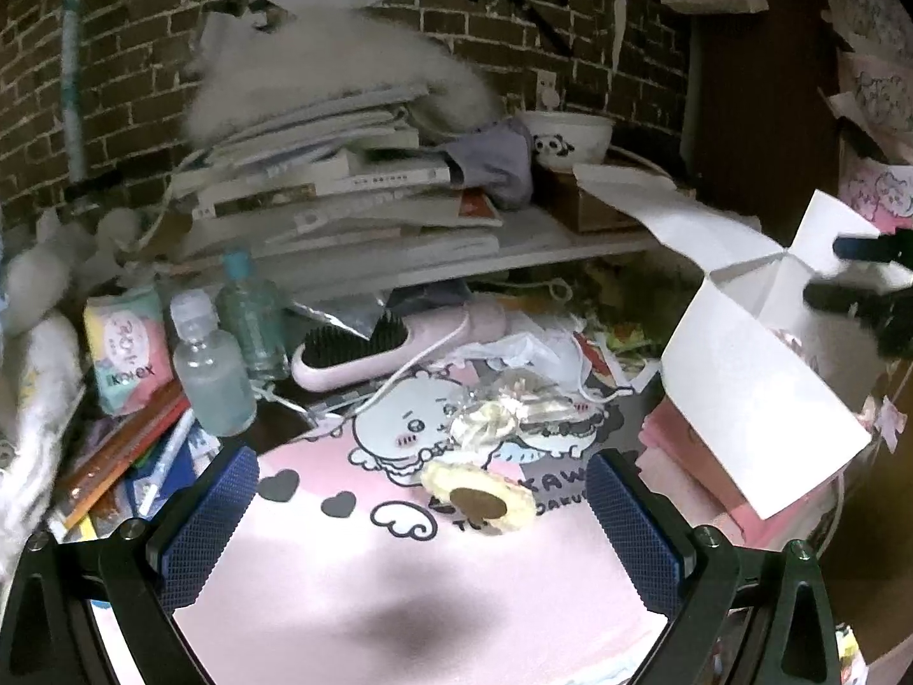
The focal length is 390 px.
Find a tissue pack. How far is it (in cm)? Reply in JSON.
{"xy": [128, 348], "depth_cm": 24.4}
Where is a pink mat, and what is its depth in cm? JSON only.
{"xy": [354, 591], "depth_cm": 17.7}
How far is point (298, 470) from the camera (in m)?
0.24
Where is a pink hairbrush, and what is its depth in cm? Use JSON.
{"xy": [380, 345], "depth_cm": 30.5}
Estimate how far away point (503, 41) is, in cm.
51.0
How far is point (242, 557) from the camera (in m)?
0.18
